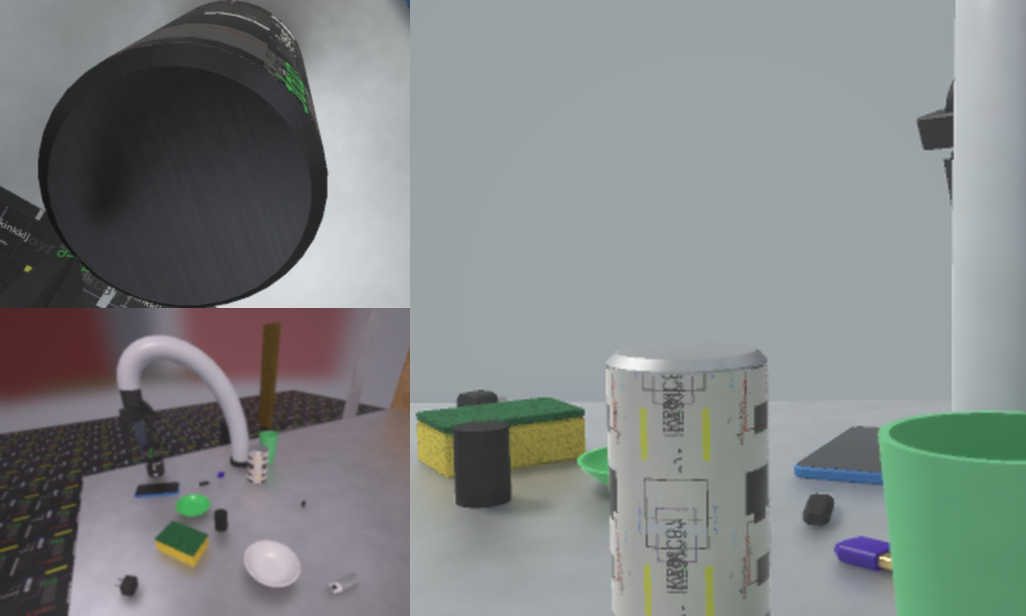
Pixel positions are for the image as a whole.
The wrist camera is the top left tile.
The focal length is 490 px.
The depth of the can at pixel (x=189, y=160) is 4.2 inches.
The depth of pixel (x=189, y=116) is 4.1 inches.
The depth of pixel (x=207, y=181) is 4.3 inches.
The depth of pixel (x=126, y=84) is 4.1 inches.
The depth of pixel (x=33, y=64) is 9.3 inches.
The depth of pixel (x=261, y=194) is 4.3 inches.
